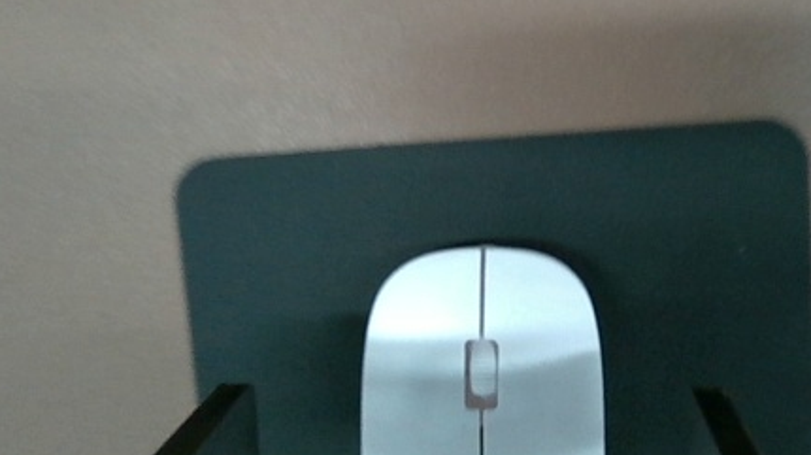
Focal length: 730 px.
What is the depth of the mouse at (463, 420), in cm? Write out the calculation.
True span ≈ 5.8 cm
Edges: (361, 420), (602, 420)
Apparent span = 602 - 361 = 241 px
Distance = focal length * true span / apparent span = 730 * 5.8 / 241 = 17.6 cm
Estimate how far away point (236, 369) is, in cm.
19.3
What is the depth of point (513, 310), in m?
0.17
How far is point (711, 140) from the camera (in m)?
0.19
